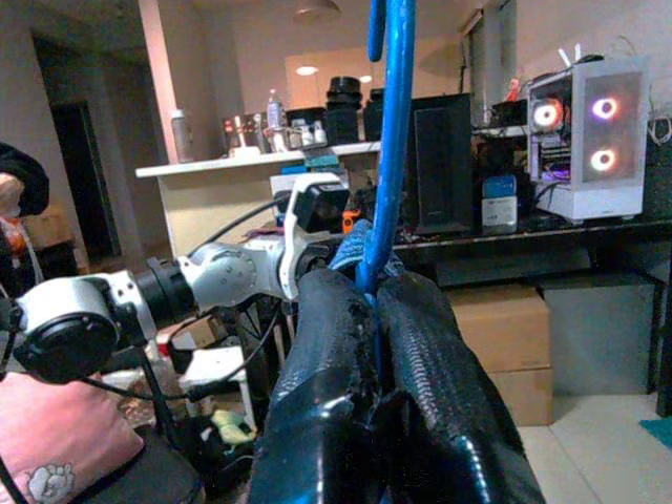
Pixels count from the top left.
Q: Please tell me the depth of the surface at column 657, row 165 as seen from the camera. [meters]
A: Roughly 1.224 meters.
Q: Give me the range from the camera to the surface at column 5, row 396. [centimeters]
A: Roughly 83.3 centimeters.
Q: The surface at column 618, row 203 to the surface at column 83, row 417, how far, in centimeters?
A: Roughly 151.1 centimeters.
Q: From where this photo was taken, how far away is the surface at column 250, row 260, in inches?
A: Roughly 16.5 inches.
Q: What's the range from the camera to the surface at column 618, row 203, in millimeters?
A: Roughly 1233 millimeters.
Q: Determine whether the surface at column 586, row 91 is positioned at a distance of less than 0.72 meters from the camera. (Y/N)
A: N.
